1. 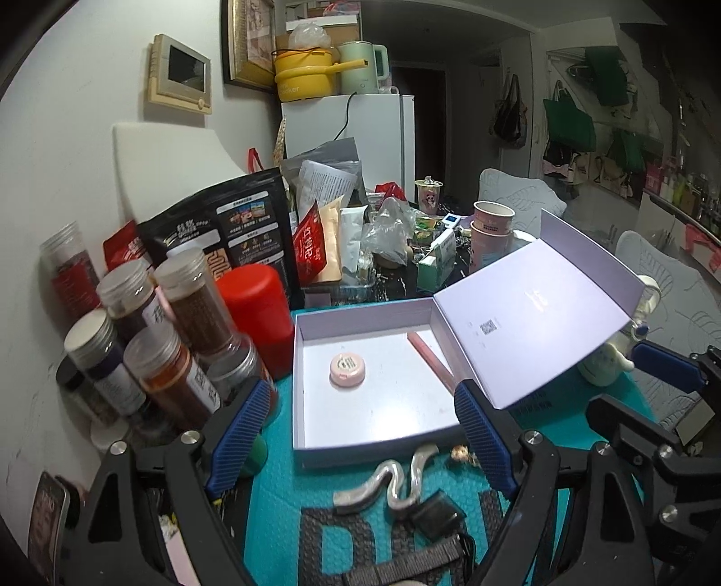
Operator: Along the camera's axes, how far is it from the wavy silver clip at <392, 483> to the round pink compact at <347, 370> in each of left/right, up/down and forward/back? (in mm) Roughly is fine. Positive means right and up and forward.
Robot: (-50, +91, +135)
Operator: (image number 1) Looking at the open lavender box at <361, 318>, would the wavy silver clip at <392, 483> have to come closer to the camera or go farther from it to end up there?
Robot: farther
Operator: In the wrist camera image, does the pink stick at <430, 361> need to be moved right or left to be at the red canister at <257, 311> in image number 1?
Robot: left
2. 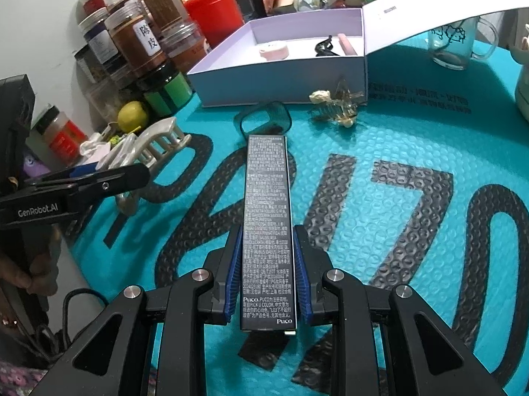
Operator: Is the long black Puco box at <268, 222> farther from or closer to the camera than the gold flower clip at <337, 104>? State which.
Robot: closer
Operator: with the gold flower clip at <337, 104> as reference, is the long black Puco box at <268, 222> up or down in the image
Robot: down
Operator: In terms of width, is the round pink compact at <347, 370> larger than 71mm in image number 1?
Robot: no
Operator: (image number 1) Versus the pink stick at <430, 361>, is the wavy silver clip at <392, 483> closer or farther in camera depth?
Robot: closer
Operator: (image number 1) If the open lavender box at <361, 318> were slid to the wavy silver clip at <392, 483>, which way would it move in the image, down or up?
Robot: down
